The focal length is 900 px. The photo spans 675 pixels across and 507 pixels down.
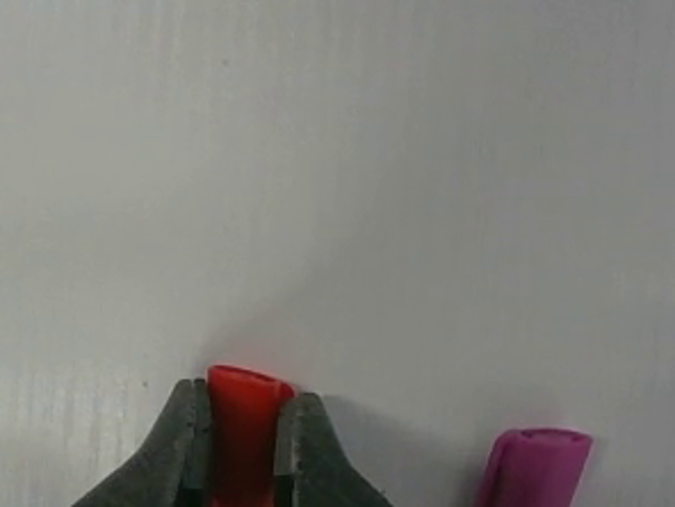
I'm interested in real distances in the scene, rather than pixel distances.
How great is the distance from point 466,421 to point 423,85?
0.185 ft

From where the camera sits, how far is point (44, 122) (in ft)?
0.470

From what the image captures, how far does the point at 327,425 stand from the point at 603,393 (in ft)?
0.186

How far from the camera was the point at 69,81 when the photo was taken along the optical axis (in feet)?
0.468

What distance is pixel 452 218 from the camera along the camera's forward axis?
0.487 ft

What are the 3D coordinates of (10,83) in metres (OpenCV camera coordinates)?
(-0.052, -0.027, 0.142)

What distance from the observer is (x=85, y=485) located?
0.496 feet

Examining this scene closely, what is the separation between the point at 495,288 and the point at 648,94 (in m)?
0.039

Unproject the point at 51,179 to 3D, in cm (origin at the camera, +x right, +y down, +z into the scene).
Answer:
(-4.7, -1.2, 14.4)

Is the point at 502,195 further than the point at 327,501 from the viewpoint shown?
Yes

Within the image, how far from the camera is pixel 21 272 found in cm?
14.6

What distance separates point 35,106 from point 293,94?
0.136ft

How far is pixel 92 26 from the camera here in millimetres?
142

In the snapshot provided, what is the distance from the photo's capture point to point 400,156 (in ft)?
0.482

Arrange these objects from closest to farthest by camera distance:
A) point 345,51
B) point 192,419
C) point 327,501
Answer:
point 327,501 < point 192,419 < point 345,51

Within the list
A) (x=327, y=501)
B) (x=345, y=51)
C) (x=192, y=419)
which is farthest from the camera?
(x=345, y=51)

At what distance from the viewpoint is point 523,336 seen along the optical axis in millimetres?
151

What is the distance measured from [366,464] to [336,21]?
73 mm

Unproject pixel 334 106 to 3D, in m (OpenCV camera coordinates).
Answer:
(-0.001, -0.023, 0.145)

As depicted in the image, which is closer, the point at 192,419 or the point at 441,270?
the point at 192,419

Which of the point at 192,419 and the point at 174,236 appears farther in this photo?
the point at 174,236

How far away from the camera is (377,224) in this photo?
0.485 ft

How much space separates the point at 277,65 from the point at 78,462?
75 millimetres
